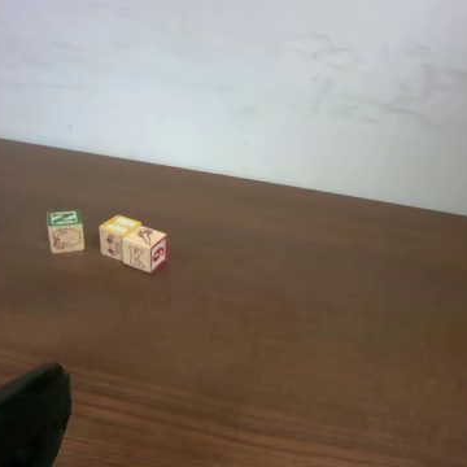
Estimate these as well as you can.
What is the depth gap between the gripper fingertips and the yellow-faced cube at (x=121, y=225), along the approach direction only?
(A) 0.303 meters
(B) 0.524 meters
A
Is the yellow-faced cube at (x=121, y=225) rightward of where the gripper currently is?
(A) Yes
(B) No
B
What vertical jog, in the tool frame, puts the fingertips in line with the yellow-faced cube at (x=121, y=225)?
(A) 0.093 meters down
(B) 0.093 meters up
A
